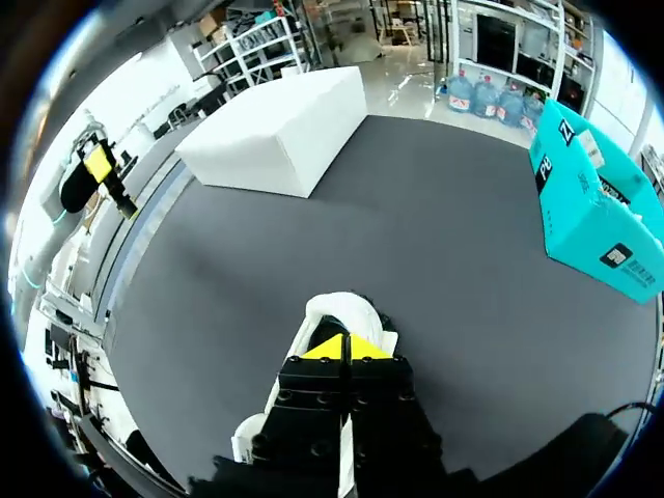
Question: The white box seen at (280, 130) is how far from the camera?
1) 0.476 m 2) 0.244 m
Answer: 2

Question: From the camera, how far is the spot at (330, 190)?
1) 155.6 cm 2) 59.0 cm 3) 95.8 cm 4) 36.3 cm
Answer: 4

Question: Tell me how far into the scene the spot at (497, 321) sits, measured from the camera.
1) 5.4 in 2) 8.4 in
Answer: 2

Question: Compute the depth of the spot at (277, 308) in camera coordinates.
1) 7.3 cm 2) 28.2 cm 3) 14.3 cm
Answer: 2

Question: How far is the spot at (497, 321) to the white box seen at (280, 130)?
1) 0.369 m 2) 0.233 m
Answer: 1

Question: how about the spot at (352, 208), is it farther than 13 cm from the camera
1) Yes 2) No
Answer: 1

